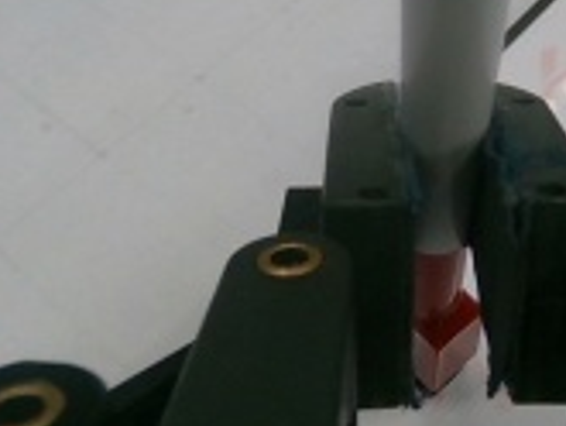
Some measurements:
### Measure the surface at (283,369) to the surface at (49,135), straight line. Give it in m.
0.139 m

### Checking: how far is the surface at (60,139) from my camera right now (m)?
0.184 m

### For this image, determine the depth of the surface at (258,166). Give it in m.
0.171 m

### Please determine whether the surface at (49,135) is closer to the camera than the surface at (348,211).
no

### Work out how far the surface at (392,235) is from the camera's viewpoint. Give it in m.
0.078 m

